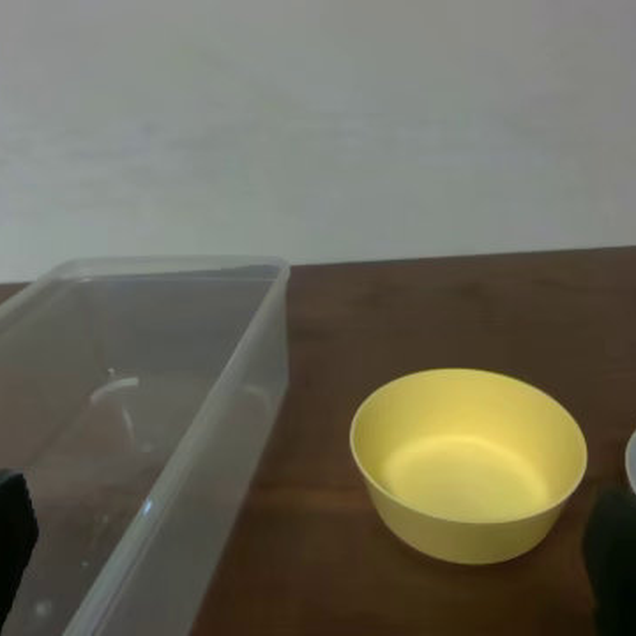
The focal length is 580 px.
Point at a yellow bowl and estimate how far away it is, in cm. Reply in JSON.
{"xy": [469, 442], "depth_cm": 35.6}
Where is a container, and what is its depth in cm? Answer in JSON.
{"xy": [106, 387], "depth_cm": 45.9}
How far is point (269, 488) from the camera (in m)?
0.35
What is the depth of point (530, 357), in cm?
43.6
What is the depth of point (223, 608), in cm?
28.1
